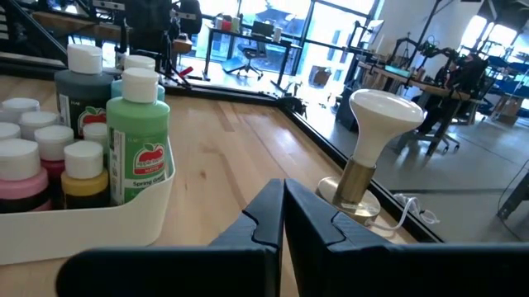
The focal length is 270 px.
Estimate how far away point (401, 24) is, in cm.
377.0
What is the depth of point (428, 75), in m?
3.18
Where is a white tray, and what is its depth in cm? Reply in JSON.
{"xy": [43, 235], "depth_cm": 21.6}
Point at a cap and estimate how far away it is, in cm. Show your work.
Position in the image: (85, 54)
Opposite edges: (84, 44), (84, 73)
Span in the image = 73 - 44 = 29 px
True span ~ 2.7 cm
Depth = focal length * true span / span in the image = 270 * 2.7 / 29 = 25.1 cm
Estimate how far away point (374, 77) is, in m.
3.71
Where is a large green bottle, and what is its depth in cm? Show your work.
Position in the image: (136, 112)
Opposite edges: (138, 68), (138, 194)
Span in the image = 194 - 68 = 126 px
True span ~ 10.8 cm
Depth = focal length * true span / span in the image = 270 * 10.8 / 126 = 23.1 cm
